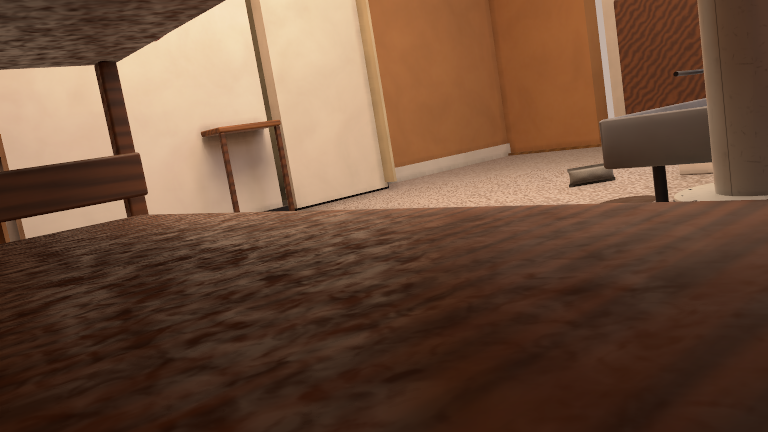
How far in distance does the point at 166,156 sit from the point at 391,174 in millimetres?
1358

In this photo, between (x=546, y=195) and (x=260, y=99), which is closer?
(x=546, y=195)

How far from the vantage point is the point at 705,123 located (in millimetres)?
1323

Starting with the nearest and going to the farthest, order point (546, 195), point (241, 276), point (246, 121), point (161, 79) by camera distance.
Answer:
1. point (241, 276)
2. point (546, 195)
3. point (161, 79)
4. point (246, 121)

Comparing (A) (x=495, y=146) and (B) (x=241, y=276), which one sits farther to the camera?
(A) (x=495, y=146)

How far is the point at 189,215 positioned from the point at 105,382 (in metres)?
1.312

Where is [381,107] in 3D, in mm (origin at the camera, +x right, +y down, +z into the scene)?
(-15, -657, 3778)

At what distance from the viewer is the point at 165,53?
306.2 centimetres

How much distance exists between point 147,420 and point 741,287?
37.3 cm

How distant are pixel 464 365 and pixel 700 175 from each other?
2.361 metres

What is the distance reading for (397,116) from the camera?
14.411 ft

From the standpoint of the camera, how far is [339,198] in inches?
147.11

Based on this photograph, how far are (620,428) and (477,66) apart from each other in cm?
492.4

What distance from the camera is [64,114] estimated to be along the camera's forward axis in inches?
108.66

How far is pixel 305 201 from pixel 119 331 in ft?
9.724

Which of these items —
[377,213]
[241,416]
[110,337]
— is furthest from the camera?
[377,213]

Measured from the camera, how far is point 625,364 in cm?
31.7

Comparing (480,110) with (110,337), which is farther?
(480,110)

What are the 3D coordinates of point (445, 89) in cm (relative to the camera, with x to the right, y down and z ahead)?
(46.5, -95.7, 472.0)

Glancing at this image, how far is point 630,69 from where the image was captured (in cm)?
331.1

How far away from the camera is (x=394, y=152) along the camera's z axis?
4371 mm

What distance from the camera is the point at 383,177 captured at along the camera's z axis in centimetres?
388.9

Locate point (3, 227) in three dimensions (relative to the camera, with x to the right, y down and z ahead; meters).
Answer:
(-1.684, 0.051, 2.760)
